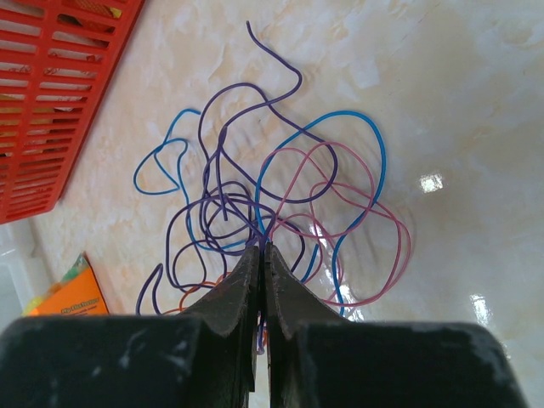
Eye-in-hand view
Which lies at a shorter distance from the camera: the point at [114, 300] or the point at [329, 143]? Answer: the point at [329, 143]
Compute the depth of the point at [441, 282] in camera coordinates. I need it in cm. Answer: 15.4cm
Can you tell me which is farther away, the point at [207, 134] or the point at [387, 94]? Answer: the point at [207, 134]
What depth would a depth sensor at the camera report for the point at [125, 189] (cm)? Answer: 32.2cm
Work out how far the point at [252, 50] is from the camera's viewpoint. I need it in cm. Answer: 20.2cm
